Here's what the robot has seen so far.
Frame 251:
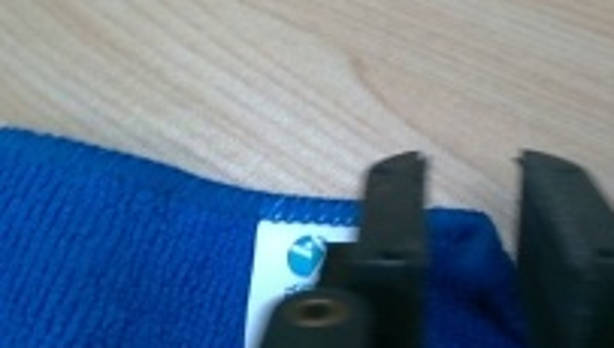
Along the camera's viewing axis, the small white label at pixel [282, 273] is 9.7 centimetres out.
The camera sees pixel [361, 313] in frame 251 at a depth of 6.8 centimetres.
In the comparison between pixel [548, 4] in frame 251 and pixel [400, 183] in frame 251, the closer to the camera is pixel [400, 183] in frame 251.
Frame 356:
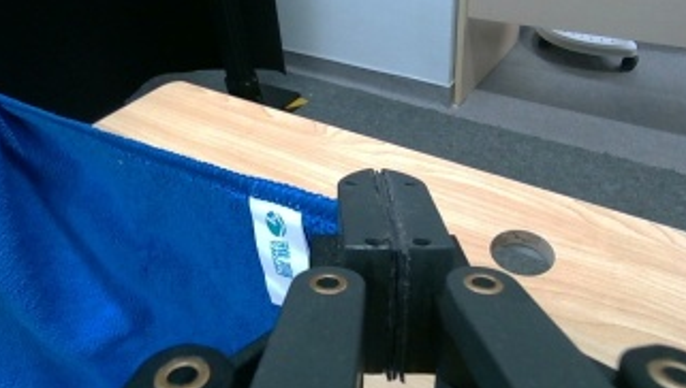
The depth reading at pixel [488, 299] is 6.7 centimetres.
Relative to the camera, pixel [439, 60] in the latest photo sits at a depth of 157.2 centimetres.
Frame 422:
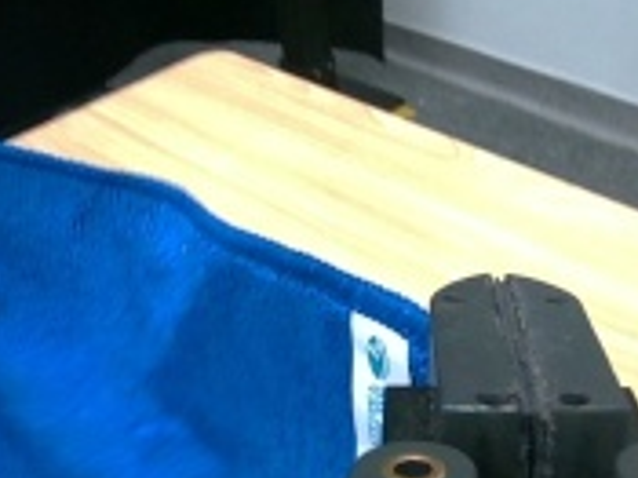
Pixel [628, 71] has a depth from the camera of 156.4 centimetres.
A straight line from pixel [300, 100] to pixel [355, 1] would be 116.5 centimetres long.
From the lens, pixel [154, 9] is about 177.2 centimetres away.
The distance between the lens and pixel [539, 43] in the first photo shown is 12.5 centimetres.
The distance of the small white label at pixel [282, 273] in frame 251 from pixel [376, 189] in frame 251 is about 2.0 centimetres.
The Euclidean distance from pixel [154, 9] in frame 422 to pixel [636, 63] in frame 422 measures 101.0 centimetres.
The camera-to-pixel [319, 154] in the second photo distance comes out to 51.1 centimetres.
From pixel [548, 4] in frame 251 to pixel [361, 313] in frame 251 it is 9.0 centimetres.
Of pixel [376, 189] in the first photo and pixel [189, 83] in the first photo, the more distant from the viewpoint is pixel [189, 83] in the first photo.
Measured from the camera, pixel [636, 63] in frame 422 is 154.8 centimetres away.
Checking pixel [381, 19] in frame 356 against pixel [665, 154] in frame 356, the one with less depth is pixel [665, 154] in frame 356.
